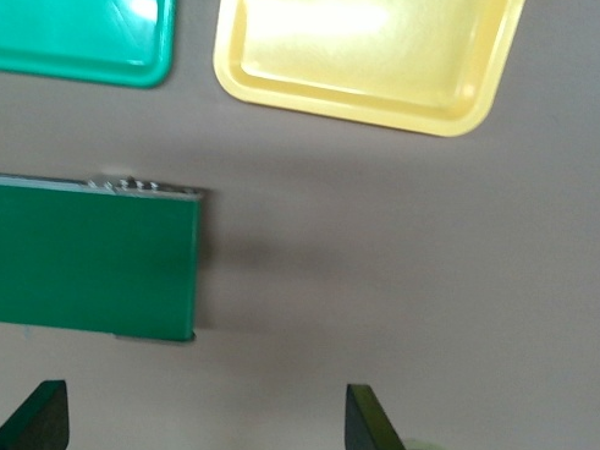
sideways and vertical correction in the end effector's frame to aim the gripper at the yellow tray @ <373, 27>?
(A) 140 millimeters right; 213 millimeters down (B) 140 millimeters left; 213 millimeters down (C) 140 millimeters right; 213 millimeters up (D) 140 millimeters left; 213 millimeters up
C
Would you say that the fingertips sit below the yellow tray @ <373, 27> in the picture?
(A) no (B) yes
B
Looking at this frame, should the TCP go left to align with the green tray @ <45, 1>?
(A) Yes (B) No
A
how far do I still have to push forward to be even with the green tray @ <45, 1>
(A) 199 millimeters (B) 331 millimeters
B
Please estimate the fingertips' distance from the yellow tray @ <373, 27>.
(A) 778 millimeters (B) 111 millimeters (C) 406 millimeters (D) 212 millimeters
C
